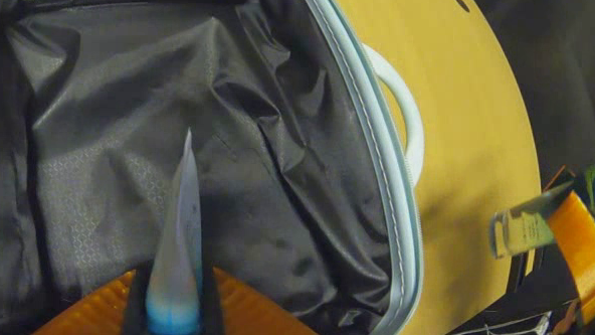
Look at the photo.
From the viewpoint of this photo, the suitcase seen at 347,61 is 7 inches away.
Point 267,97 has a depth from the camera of 8 inches.
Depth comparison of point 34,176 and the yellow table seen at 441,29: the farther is the yellow table seen at 441,29.
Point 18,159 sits 4 inches from the camera.
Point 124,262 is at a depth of 6 inches.
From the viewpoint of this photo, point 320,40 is 8 inches away.
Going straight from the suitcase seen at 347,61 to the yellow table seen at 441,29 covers 15 inches.
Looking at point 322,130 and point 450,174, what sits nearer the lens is point 322,130.
